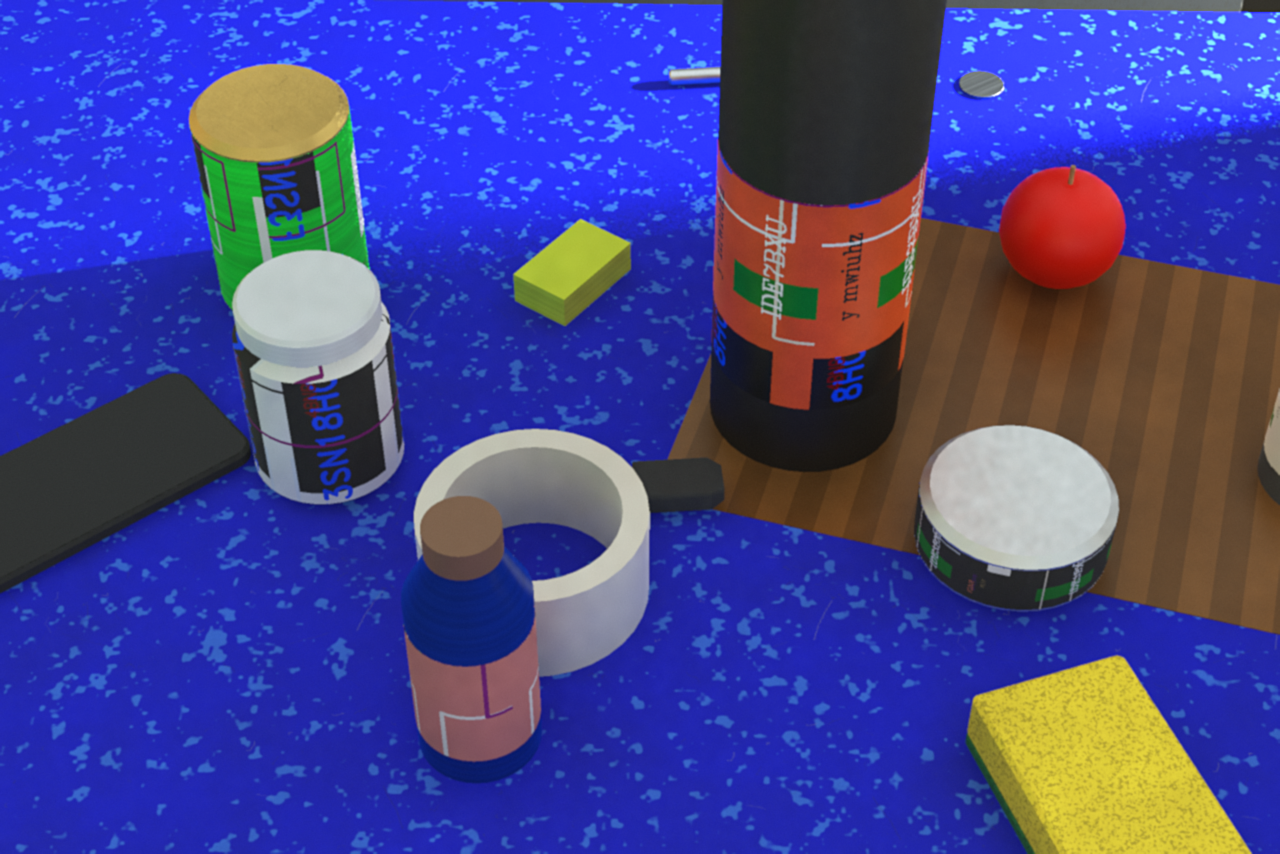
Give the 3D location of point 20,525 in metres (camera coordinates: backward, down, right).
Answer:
(-0.904, 0.043, -0.272)

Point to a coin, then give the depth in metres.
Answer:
(981, 85), 1.146 metres

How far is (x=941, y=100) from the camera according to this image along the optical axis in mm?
1140

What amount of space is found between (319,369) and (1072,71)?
0.512 m

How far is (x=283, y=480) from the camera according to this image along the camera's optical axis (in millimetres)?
911

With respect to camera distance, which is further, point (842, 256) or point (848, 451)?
point (848, 451)

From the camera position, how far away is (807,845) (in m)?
0.795

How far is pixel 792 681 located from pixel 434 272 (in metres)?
0.309

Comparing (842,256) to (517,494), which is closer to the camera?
(842,256)

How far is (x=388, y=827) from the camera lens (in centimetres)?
80.1

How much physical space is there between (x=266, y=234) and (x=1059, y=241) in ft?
1.238

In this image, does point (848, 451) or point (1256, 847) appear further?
point (848, 451)

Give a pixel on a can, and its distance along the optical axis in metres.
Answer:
(276, 169), 0.933 metres

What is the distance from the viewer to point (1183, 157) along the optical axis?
3.619 ft

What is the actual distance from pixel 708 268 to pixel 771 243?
191 millimetres

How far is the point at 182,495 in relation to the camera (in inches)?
36.36

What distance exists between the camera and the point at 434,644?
0.759m

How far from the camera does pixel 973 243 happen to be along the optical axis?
105.1cm

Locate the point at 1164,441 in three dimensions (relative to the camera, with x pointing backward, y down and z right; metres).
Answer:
(-0.950, 0.007, 0.243)
